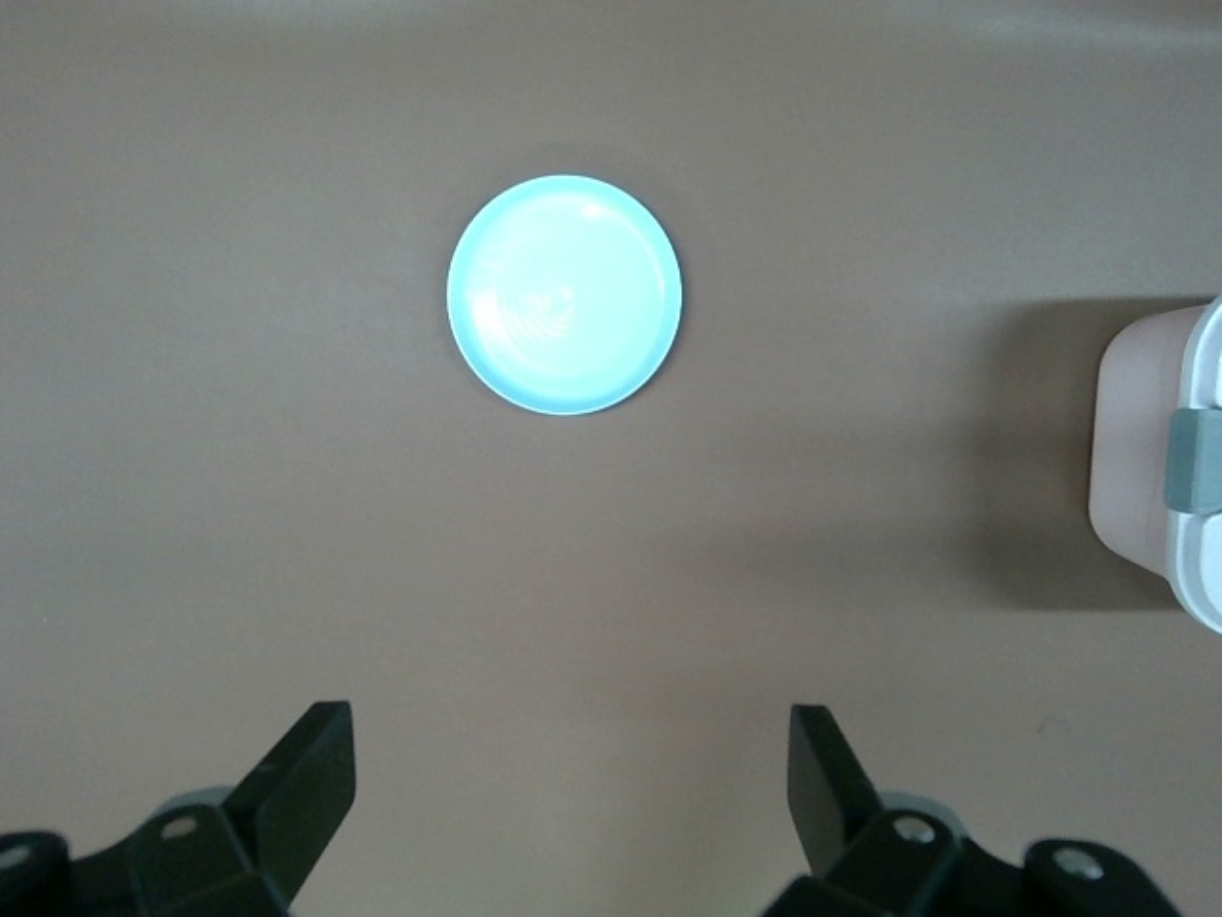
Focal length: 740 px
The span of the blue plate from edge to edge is 7.3 in.
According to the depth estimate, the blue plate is 23.3 in from the camera.
